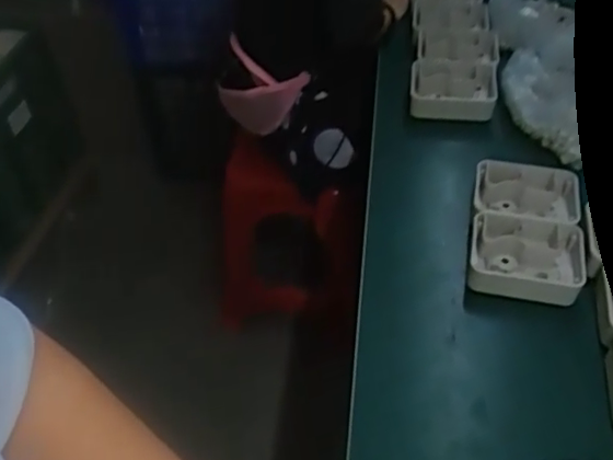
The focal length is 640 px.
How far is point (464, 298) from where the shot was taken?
0.749m

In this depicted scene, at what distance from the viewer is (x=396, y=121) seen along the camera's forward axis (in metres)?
0.955

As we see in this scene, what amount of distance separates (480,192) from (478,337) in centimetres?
19.0

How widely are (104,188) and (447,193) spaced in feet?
3.863

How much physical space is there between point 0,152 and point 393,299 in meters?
1.136

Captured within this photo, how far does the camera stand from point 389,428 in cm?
65.1

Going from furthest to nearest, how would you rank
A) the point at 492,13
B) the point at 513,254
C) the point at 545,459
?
the point at 492,13 > the point at 513,254 > the point at 545,459

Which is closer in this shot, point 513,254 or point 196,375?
point 513,254

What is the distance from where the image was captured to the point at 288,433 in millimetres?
915

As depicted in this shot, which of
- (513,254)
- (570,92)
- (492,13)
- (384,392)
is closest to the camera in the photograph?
(384,392)

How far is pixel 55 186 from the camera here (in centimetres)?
170.1

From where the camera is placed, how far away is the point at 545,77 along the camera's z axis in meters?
0.911

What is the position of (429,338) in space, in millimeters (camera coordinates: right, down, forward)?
(139, 123, 724)

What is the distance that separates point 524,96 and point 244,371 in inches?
34.21

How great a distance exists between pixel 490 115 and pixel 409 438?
0.503 meters

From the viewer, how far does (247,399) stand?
1.456 metres

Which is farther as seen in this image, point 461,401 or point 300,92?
point 300,92

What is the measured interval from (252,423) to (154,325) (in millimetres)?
311

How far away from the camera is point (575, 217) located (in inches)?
30.44

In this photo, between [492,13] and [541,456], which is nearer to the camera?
[541,456]

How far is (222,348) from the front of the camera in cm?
145.7

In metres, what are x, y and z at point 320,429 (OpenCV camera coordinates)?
(0.019, 0.271, 0.871)

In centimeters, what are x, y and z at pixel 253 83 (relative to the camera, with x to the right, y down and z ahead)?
(-9.2, -25.3, 111.3)
